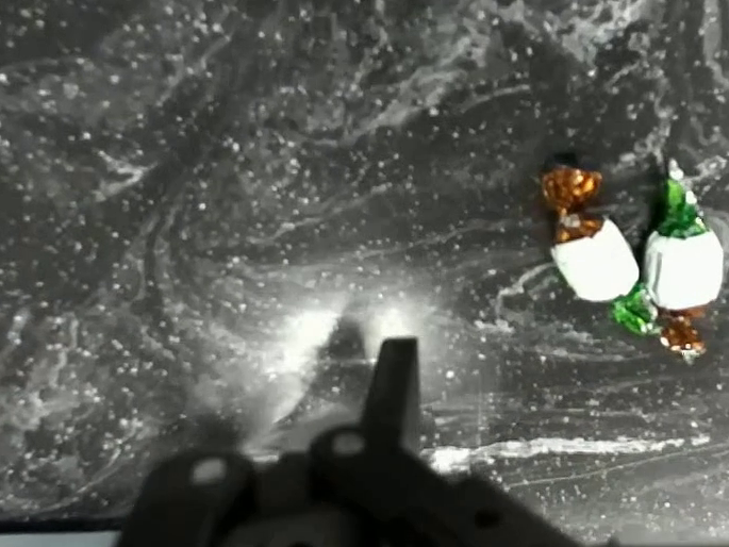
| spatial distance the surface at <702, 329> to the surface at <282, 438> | 6 inches |
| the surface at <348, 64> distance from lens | 8 inches |
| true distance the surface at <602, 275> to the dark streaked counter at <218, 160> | 4 inches |
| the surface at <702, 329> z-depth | 9 inches |
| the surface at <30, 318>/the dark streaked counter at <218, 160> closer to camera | the dark streaked counter at <218, 160> |
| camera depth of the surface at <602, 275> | 8 inches |
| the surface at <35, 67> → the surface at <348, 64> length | 3 inches |
